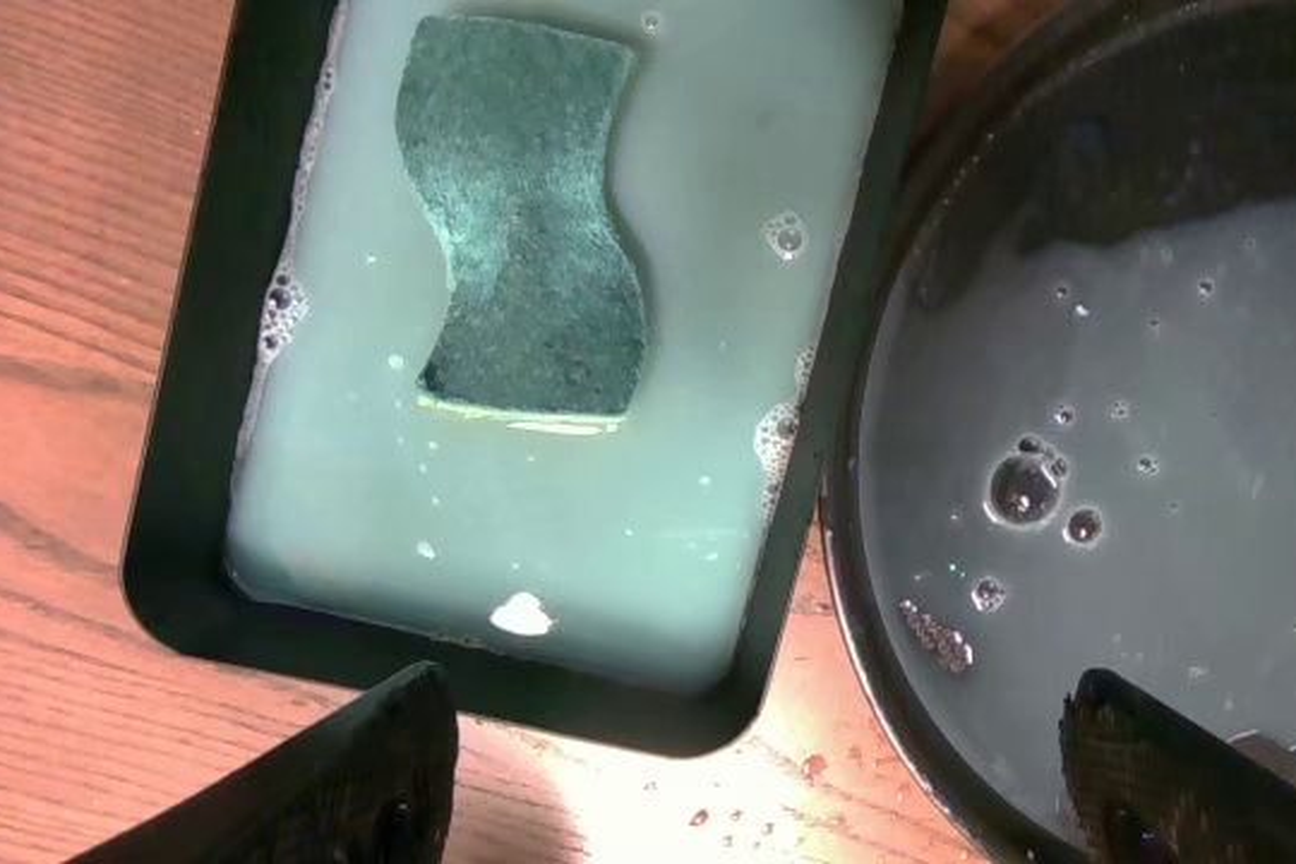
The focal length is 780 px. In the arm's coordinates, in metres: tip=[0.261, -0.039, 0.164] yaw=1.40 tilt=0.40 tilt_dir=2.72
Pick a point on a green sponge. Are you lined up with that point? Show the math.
Green sponge: at (512, 82)
Spot straight below the gripper: (707, 497)
Gap right in the image ≈ -0.061 m
Gap up in the image ≈ 0.132 m
Image right, in the arm's axes = (cos(yaw), sin(yaw)) = (cos(1.40), sin(1.40)) = (0.170, 0.985)
Image up, in the arm's axes = (-sin(yaw), cos(yaw)) = (-0.985, 0.170)
Move = gap right × image right + gap up × image up = -0.061 × (0.170, 0.985) + 0.132 × (-0.985, 0.170) = (-0.140, -0.038) m
Target = tip + move = (0.261, -0.039) + (-0.140, -0.038) = (0.121, -0.077) m
Distance to move = √((-0.140)² + (-0.038)²) = 0.145 m
Lined up (within 0.02 m)? 0.145 ≥ 0.02, so no
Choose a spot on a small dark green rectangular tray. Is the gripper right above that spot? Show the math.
Small dark green rectangular tray: at (193, 610)
Spot straight below the gripper: (707, 497)
Gap right in the image ≈ -0.158 m
Gap up in the image ≈ -0.032 m
Image right, in the arm's axes = (cos(yaw), sin(yaw)) = (cos(1.40), sin(1.40)) = (0.170, 0.985)
Image up, in the arm's axes = (-sin(yaw), cos(yaw)) = (-0.985, 0.170)
Move = gap right × image right + gap up × image up = -0.158 × (0.170, 0.985) + (-0.032) × (-0.985, 0.170) = (0.005, -0.161) m
Target = tip + move = (0.261, -0.039) + (0.005, -0.161) = (0.266, -0.200) m
Distance to move = √(0.005² + (-0.161)²) = 0.161 m
Lined up (within 0.02 m)? 0.161 ≥ 0.02, so no
